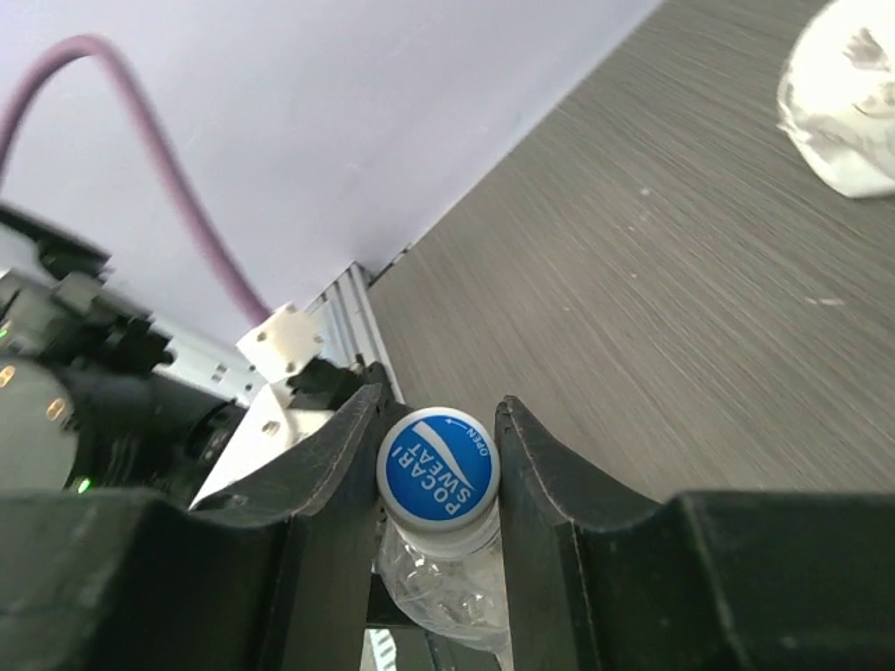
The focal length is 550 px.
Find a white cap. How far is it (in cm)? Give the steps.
Location: (439, 462)
Endpoints: (438, 407), (438, 555)
Size in pixels = 555 - 407 = 148 px
True size ≈ 3.4 cm
Distance from the camera = focal length · true size / size in pixels = 550 · 3.4 / 148 = 12.6 cm
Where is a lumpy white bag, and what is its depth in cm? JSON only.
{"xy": [836, 84], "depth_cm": 36.2}
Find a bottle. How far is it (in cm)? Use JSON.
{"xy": [455, 492], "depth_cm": 12.2}
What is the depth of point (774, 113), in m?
0.492
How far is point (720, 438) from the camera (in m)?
0.409
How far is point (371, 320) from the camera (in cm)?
75.6
